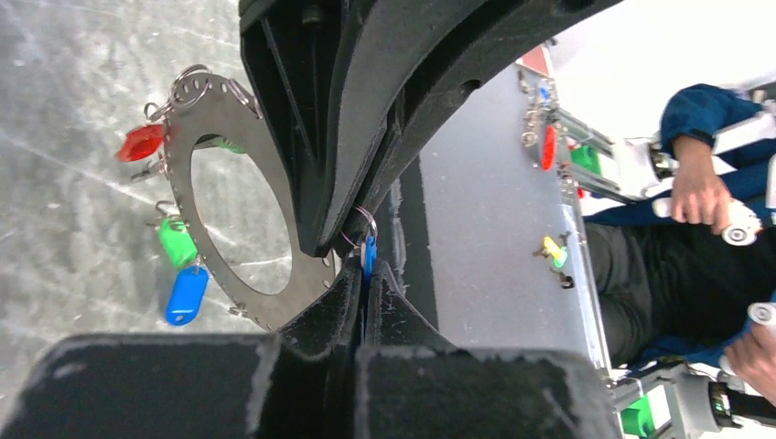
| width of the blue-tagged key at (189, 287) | 0.8 inches |
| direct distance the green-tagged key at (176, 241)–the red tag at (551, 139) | 27.6 inches |
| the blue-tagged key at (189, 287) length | 1.7 inches |
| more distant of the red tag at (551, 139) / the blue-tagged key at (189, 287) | the red tag |
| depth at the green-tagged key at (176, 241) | 11.3 inches |
